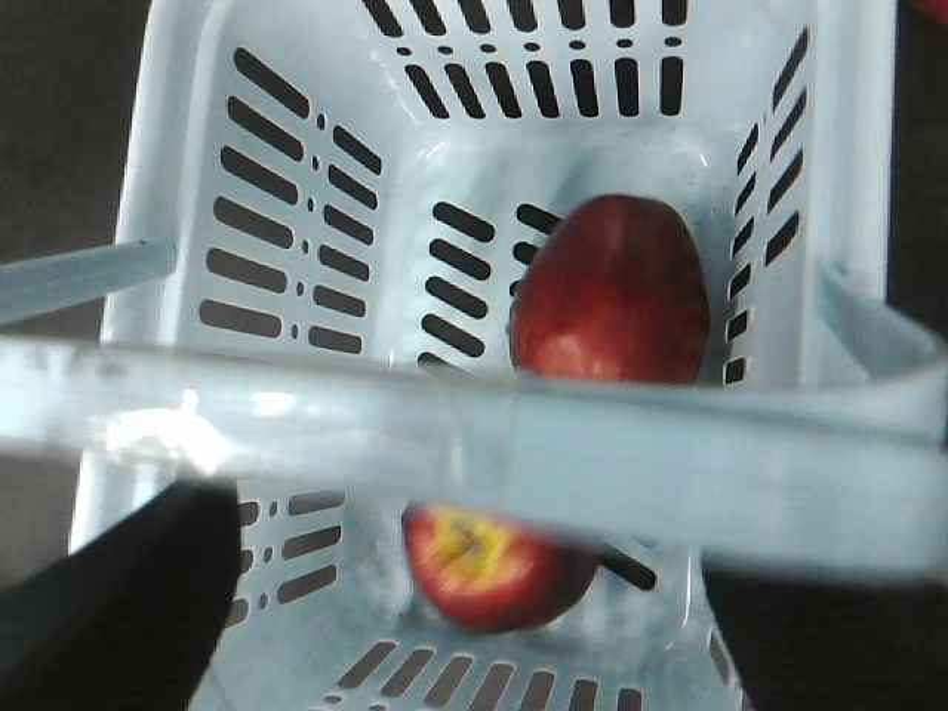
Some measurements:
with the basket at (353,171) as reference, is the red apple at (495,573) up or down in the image down
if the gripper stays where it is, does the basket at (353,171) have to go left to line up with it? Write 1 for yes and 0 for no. 0
